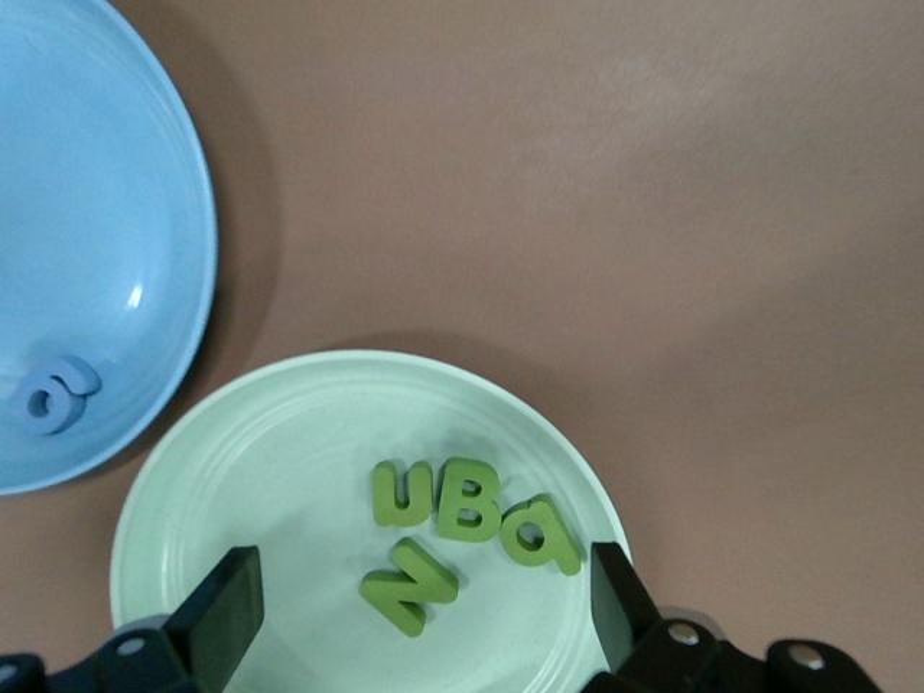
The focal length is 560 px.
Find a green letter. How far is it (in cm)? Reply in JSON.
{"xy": [396, 592], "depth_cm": 22.1}
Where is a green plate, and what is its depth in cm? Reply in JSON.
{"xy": [267, 465], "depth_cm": 22.3}
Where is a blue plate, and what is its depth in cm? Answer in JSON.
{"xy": [107, 205], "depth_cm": 21.6}
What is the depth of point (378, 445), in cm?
22.1
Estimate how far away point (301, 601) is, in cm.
23.2
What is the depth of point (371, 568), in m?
0.23
